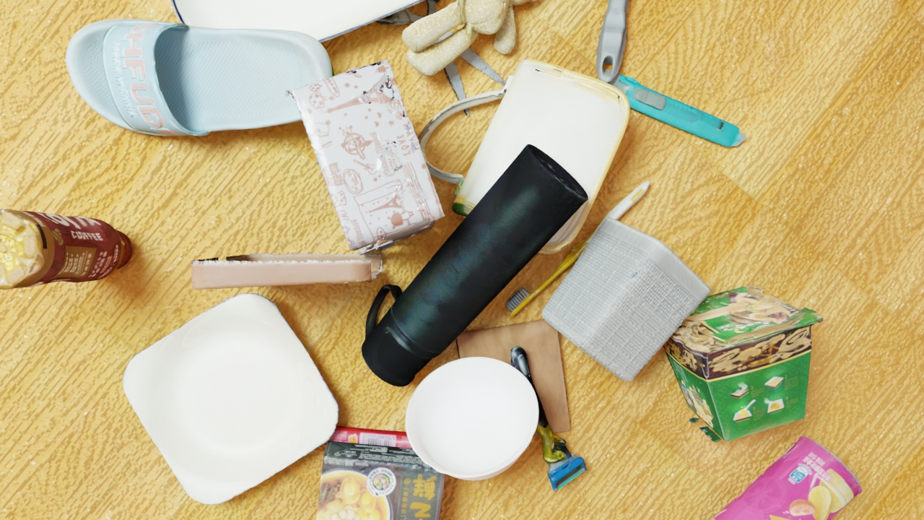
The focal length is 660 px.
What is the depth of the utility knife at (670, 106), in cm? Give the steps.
Opposite edges: (612, 83), (741, 143)
Real size across the view ≈ 14.2 cm
Apparent size = sqrt((741 - 612)^2 + (143 - 83)^2) = 142 px
Distance from the camera = focal length * real size / apparent size = 660 * 14.2 / 142 = 66.0 cm
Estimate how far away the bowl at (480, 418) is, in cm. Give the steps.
Opposite edges: (404, 418), (538, 418)
Real size across the view ≈ 12.1 cm
Apparent size = 538 - 404 = 134 px
Distance from the camera = focal length * real size / apparent size = 660 * 12.1 / 134 = 59.6 cm
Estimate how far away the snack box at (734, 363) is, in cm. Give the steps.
Opposite edges: (664, 349), (811, 349)
Real size across the view ≈ 13.9 cm
Apparent size = 811 - 664 = 147 px
Distance from the camera = focal length * real size / apparent size = 660 * 13.9 / 147 = 62.4 cm
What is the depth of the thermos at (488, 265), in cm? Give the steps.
Opposite edges: (563, 167), (366, 364)
Real size across the view ≈ 24.6 cm
Apparent size = sqrt((563 - 366)^2 + (364 - 167)^2) = 279 px
Distance from the camera = focal length * real size / apparent size = 660 * 24.6 / 279 = 58.2 cm
